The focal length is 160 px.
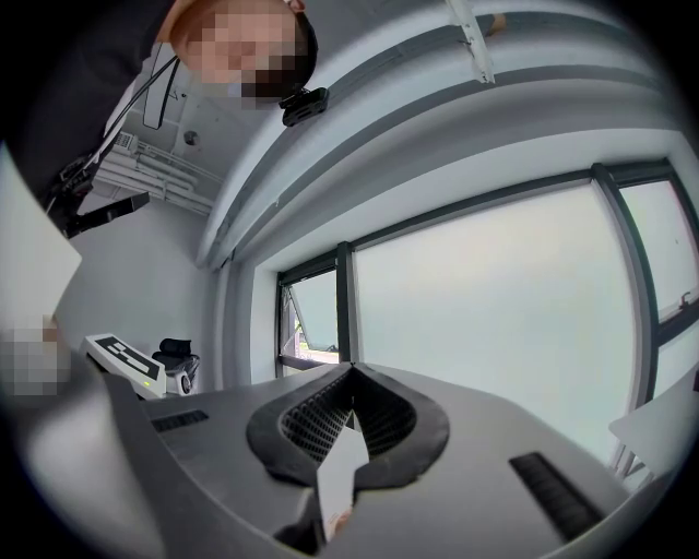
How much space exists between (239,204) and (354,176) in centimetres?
224.4

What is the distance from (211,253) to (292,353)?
5.497ft

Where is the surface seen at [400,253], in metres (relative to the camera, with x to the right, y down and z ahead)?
(0.289, -0.154, 0.959)

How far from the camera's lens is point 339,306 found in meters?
1.060

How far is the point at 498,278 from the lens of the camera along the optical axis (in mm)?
620

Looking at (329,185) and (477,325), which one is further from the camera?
(329,185)

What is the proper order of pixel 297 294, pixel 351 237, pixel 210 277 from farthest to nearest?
pixel 210 277 → pixel 297 294 → pixel 351 237

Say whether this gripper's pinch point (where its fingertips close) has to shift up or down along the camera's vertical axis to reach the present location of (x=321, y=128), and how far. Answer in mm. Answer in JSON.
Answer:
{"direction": "up", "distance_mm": 675}

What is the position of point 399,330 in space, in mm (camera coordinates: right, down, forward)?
(264, 284, 885)

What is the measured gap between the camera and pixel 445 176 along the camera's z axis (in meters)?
0.563

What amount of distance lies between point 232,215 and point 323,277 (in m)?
1.903

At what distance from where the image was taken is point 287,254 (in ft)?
4.130

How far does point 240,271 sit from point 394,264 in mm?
1826

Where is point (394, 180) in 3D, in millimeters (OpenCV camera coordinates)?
(186, -430, 644)

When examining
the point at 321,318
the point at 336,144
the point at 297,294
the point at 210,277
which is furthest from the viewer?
the point at 210,277

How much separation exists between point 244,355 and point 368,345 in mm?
1266

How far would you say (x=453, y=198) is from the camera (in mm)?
690

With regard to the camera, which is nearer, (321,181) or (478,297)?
(478,297)

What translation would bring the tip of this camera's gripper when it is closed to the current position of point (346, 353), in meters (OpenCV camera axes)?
(-0.024, 0.394, 0.848)

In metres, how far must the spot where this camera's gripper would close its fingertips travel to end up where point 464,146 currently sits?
0.804

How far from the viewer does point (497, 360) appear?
0.559 metres

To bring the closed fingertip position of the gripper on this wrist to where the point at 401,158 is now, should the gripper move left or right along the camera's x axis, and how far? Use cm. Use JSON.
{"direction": "right", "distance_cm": 23.2}

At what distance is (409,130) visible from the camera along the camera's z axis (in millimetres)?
575

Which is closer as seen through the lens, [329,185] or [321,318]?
[329,185]

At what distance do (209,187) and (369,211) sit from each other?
2615 millimetres

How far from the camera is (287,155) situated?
65.3cm

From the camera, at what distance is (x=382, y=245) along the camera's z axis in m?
1.045
